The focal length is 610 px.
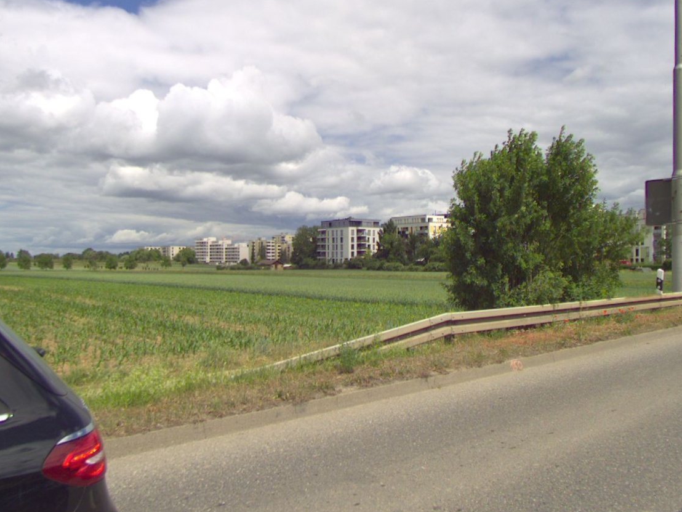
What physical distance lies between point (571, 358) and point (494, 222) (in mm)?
2587

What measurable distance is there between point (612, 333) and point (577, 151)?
310cm

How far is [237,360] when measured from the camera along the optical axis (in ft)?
47.9

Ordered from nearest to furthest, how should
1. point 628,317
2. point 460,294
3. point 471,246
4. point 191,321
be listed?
point 471,246 < point 460,294 < point 628,317 < point 191,321

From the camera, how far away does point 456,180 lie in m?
11.9

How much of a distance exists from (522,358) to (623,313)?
516 centimetres

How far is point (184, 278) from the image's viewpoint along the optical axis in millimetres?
67729

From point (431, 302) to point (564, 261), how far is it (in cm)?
2346

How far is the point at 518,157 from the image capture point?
430 inches

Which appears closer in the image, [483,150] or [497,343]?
[497,343]

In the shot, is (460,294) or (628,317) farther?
(628,317)

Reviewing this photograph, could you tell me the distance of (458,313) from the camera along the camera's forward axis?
9.10 m

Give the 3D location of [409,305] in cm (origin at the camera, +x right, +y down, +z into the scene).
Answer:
(363, 259, 3357)

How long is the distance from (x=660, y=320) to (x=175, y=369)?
397 inches

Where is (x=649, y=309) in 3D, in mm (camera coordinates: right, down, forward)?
(6726, 1132, 14088)

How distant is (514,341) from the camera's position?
367 inches

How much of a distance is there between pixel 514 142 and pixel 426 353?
15.2 feet

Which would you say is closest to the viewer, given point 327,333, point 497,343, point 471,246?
point 497,343

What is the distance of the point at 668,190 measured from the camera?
17.7 m

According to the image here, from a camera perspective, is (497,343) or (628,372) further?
(497,343)

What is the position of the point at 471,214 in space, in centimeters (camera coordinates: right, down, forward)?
(224, -70, 1090)

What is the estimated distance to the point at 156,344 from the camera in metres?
19.2

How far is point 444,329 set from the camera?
8912mm
